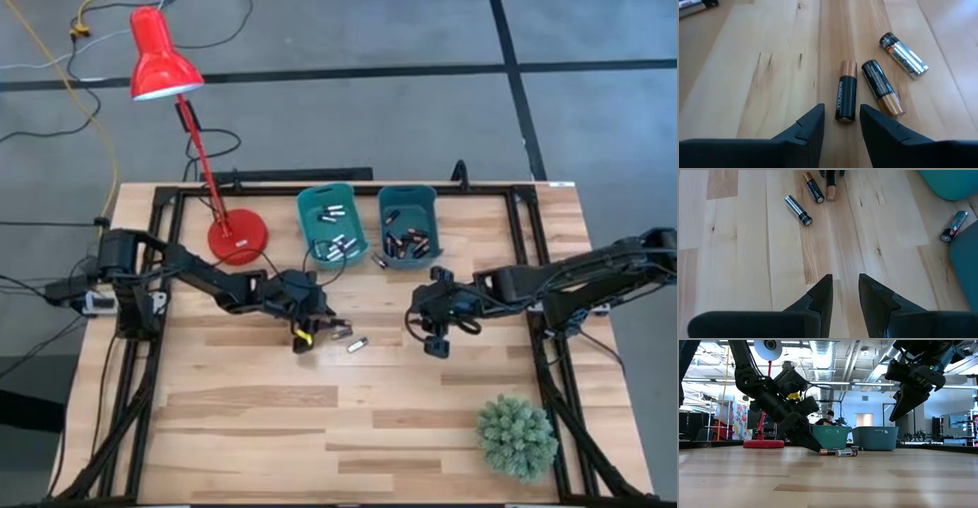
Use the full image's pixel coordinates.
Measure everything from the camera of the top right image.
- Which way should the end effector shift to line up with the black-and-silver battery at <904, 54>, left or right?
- Right
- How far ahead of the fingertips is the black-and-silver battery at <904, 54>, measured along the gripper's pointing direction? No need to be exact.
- 0.03 m
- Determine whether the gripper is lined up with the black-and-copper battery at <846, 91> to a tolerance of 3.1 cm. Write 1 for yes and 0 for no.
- 1
